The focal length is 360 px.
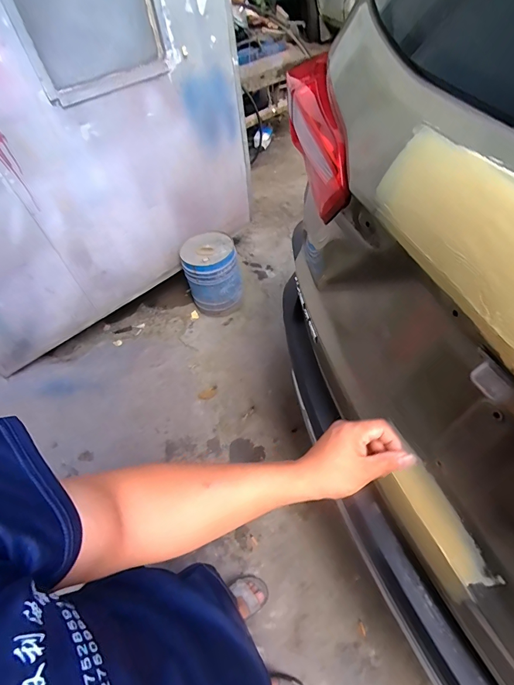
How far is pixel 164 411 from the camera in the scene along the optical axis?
63.60 inches

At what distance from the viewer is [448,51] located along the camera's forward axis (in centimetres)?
65.5

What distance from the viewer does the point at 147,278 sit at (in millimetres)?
1791

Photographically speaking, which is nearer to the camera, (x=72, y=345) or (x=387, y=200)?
(x=387, y=200)

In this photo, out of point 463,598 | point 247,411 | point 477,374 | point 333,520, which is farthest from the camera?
point 247,411

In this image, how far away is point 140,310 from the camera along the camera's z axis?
2042 millimetres

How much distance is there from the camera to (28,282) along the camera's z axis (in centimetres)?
137.8

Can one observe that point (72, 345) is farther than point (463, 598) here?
Yes

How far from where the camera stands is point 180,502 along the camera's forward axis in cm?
36.3

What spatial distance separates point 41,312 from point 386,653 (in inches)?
68.14

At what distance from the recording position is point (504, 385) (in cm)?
31.7

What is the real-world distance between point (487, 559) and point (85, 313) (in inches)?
66.26

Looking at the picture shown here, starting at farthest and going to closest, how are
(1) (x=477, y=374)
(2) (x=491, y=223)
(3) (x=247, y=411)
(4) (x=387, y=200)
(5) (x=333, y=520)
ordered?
(3) (x=247, y=411), (5) (x=333, y=520), (4) (x=387, y=200), (1) (x=477, y=374), (2) (x=491, y=223)

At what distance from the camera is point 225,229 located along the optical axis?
1.996m

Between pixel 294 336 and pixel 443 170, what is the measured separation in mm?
637

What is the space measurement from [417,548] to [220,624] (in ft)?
1.012

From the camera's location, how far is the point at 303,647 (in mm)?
1096

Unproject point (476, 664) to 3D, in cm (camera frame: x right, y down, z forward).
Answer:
(31.4, 46.0, 51.1)

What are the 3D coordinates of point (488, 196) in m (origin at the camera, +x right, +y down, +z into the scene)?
(0.181, -0.114, 0.279)

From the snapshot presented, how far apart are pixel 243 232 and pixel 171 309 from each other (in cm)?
76.9

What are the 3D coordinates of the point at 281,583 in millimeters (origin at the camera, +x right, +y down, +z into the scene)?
(84, 811, 1206)

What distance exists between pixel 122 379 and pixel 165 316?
18.39 inches

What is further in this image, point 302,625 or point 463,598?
point 302,625
